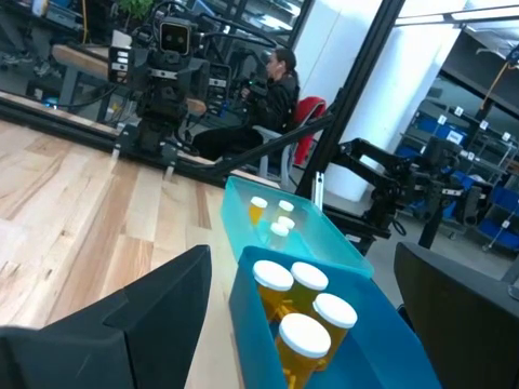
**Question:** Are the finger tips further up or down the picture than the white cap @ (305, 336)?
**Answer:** In the picture, the finger tips appear further up.

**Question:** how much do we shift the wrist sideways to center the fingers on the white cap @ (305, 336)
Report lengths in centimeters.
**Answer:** Maybe 2.0 cm to the right.

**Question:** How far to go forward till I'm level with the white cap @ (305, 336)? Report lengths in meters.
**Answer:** Close to 0.141 m.

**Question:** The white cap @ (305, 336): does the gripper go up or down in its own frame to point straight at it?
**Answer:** Move down.

